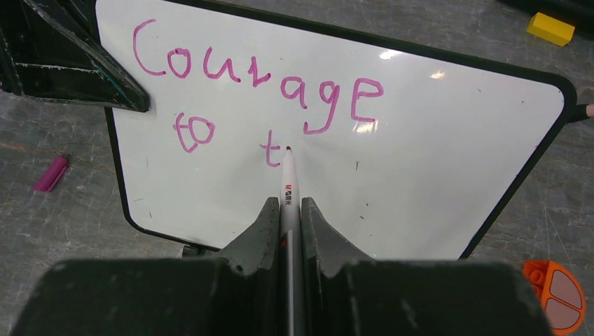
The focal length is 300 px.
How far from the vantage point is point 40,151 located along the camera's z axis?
331mm

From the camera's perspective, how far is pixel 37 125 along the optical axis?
341mm

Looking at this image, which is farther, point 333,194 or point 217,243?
point 217,243

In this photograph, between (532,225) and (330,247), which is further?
(532,225)

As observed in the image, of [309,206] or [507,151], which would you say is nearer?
[309,206]

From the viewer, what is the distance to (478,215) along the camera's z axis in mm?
227

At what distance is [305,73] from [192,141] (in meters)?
0.10

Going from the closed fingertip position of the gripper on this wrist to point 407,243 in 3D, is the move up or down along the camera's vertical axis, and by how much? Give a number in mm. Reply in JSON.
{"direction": "down", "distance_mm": 44}

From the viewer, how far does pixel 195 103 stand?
213 mm

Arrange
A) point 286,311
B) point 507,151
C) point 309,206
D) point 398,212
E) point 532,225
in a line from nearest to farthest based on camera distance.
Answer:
point 286,311
point 309,206
point 507,151
point 398,212
point 532,225

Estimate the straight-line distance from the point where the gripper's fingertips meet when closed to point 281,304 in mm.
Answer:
68

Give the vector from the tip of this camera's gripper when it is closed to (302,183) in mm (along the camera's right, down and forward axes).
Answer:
(6, -6, 85)

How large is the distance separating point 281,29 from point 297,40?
1.1 cm

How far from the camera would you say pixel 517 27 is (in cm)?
40.4

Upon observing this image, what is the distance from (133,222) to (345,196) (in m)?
0.20

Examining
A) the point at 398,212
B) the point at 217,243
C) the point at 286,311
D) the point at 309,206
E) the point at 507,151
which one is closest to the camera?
the point at 286,311

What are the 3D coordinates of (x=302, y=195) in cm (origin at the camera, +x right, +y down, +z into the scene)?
(0.6, 2.1, 23.9)

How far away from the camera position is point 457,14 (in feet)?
1.34

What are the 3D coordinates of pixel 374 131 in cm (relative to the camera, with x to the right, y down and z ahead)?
(5.4, -2.5, 20.6)

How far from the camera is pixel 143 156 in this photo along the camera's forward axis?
24.3cm

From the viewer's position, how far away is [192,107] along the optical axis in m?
0.21

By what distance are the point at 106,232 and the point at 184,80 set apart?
201mm

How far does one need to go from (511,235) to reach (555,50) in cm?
26.5

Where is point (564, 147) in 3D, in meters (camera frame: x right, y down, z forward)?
(0.318, -0.026, 0.354)

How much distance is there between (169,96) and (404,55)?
0.520 ft

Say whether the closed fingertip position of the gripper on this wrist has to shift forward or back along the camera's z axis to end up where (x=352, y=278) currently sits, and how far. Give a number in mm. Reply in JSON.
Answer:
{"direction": "back", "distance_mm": 110}

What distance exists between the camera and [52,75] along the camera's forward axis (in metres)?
0.20
